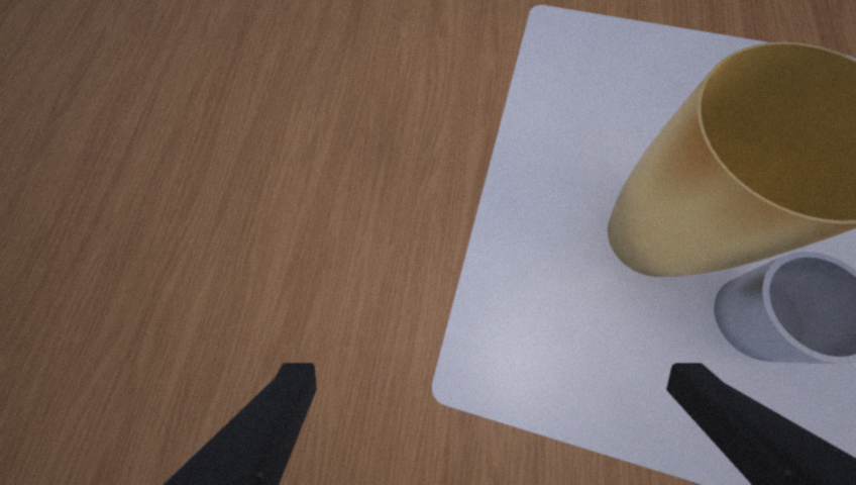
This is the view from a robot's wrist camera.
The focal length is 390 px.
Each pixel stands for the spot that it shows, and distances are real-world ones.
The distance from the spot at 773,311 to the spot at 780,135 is 4.7 in.
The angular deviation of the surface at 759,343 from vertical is 4 deg.
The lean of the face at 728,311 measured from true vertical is 5 deg.
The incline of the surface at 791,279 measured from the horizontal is 86 deg.
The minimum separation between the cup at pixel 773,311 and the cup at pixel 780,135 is 0.5 in.
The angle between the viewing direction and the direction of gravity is 20 deg.
